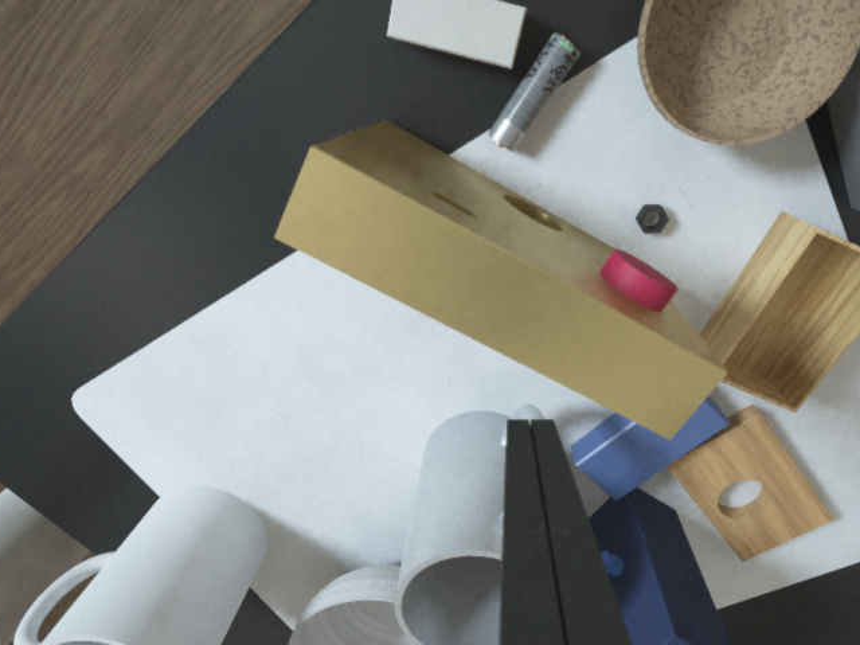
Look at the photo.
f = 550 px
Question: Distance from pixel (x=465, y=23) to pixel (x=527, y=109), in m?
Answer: about 0.04 m

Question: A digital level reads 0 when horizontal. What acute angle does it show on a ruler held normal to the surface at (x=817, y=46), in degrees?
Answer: about 29°

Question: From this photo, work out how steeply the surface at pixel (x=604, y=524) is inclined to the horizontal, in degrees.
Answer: about 90°

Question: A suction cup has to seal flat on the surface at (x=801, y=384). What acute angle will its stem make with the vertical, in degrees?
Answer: about 90°

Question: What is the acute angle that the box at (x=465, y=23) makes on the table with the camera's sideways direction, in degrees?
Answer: about 12°

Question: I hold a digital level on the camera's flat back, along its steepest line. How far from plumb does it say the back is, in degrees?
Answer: about 65°

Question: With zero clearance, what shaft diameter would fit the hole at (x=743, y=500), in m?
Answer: about 0.03 m

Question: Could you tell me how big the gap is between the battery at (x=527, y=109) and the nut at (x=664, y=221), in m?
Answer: about 0.07 m

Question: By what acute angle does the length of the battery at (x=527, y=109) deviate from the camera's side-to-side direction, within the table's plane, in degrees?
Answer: about 58°

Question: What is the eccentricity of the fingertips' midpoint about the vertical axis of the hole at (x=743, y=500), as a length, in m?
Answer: about 0.20 m

